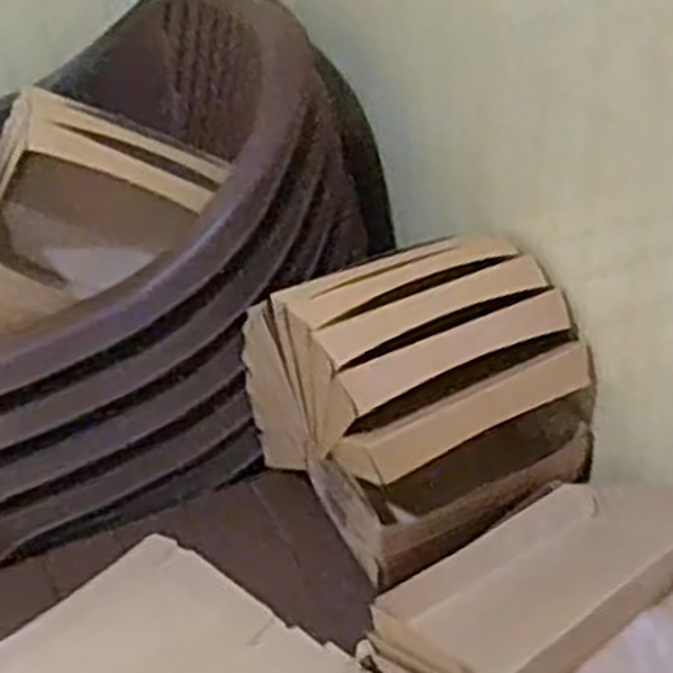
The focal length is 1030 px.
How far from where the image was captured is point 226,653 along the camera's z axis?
2.317ft

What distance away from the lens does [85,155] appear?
83.8cm

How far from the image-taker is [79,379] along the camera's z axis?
86.0 centimetres

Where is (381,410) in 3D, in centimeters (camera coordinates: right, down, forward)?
(3.0, 4.9, 67.6)

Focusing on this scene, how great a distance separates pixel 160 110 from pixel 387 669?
0.709m

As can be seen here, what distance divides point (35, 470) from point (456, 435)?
36.3 centimetres

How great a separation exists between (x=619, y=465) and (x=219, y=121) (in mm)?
600

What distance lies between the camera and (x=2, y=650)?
0.739 meters

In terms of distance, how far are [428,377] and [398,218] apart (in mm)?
336

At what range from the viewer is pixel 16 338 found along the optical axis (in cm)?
84.5

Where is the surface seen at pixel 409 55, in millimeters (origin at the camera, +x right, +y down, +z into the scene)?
(63, -236, 885)

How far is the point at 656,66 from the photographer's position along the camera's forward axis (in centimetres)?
60.5

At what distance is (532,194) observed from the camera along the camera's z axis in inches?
30.13

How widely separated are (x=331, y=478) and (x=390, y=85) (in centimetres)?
38.2

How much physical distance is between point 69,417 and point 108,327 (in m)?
0.079

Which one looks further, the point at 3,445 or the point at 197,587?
the point at 3,445

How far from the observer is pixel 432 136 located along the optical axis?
0.887m

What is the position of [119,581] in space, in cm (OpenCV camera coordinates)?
(-16.0, 18.3, 77.7)

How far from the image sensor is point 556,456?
73.3 cm
